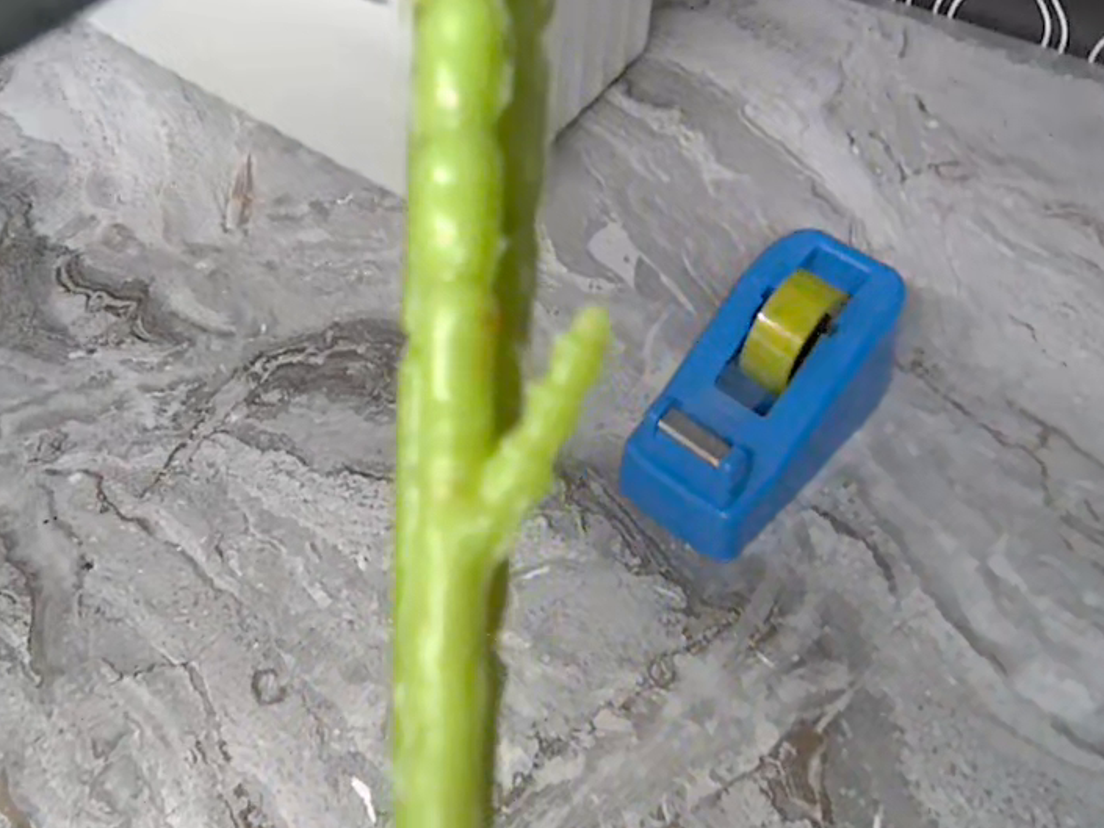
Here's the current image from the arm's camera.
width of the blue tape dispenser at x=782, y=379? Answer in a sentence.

I'd put it at 0.062 meters.

